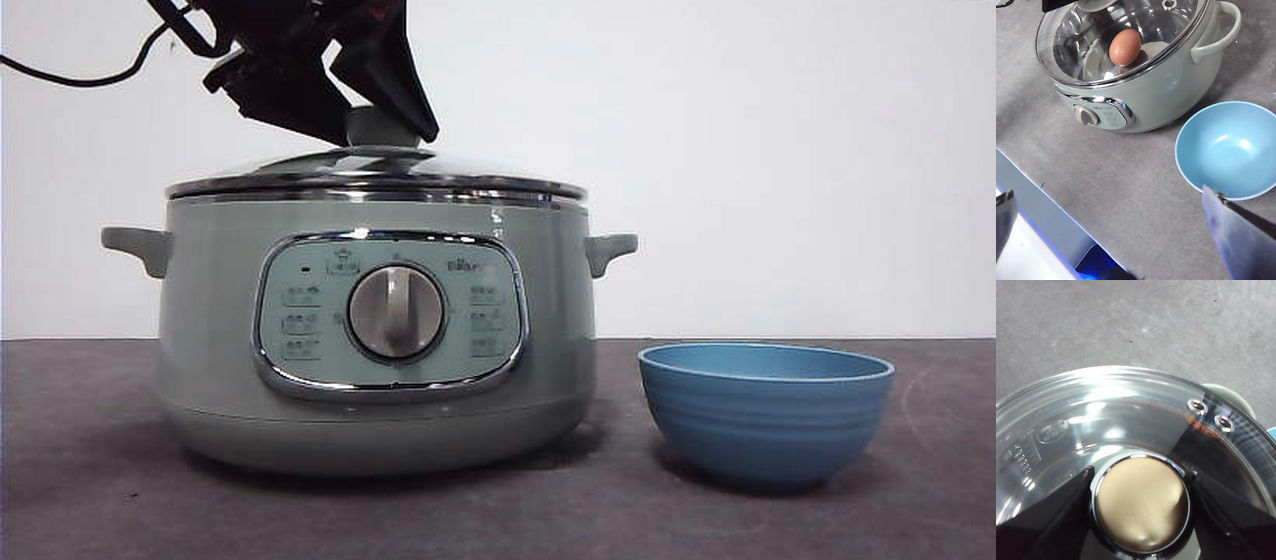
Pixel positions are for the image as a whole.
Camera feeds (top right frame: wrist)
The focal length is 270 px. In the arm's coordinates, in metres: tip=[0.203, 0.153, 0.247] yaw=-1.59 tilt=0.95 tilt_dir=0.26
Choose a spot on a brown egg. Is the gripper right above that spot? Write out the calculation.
Brown egg: pixel (1125, 46)
Going straight down, the gripper lands at: (1180, 262)
Error right in the picture ≈ -0.032 m
Error up in the picture ≈ 0.274 m
Picture right, in the arm's axes = (cos(yaw), sin(yaw)) = (cos(-1.59), sin(-1.59)) = (-0.019, -1.000)
Picture up, in the arm's axes = (-sin(yaw), cos(yaw)) = (1.000, -0.019)
Move = error right × picture right + error up × picture up = -0.032 × (-0.019, -1.000) + 0.274 × (1.000, -0.019) = (0.275, 0.027) m
New position = tip + move = (0.203, 0.153) + (0.275, 0.027) = (0.478, 0.180) m
Distance to move = √(0.275² + 0.027²) = 0.276 m
Lined up (within 0.02 m)? 0.276 ≥ 0.02, so no
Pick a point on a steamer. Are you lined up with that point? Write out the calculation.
Steamer: pixel (1156, 90)
Going straight down, the gripper lands at: (1180, 262)
Error right in the picture ≈ 0.007 m (measured parallel to the ground, though from here the point appears left of the landing spot)
Error up in the picture ≈ 0.171 m
Picture right, in the arm's axes = (cos(yaw), sin(yaw)) = (cos(-1.59), sin(-1.59)) = (-0.019, -1.000)
Picture up, in the arm's axes = (-sin(yaw), cos(yaw)) = (1.000, -0.019)
Move = error right × picture right + error up × picture up = 0.007 × (-0.019, -1.000) + 0.171 × (1.000, -0.019) = (0.171, -0.010) m
New position = tip + move = (0.203, 0.153) + (0.171, -0.010) = (0.374, 0.143) m
Distance to move = √(0.171² + (-0.010)²) = 0.171 m
Lined up (within 0.02 m)? 0.171 ≥ 0.02, so no
